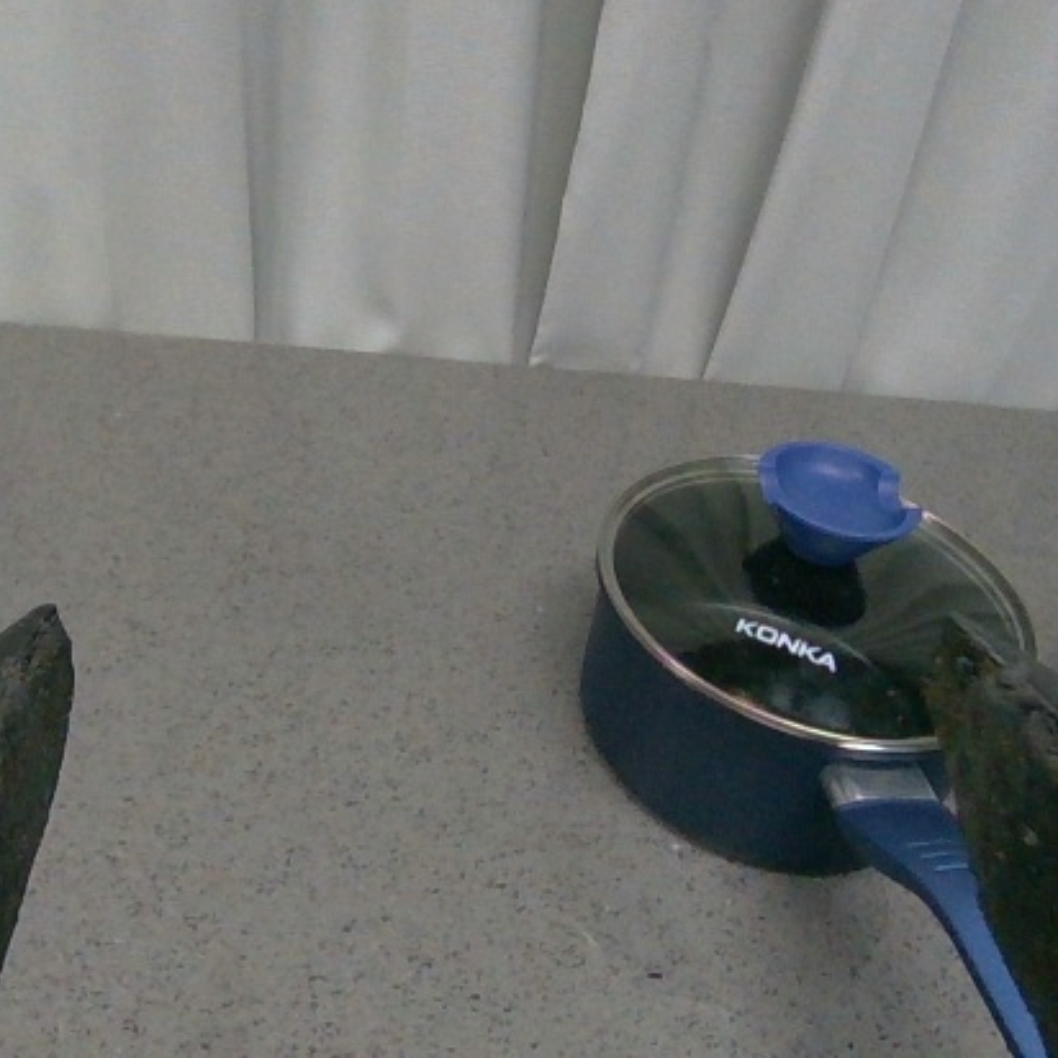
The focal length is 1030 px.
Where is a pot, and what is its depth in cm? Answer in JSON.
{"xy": [776, 597], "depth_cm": 38.8}
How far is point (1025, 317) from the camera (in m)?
0.68
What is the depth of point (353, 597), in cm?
51.6
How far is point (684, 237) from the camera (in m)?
0.68
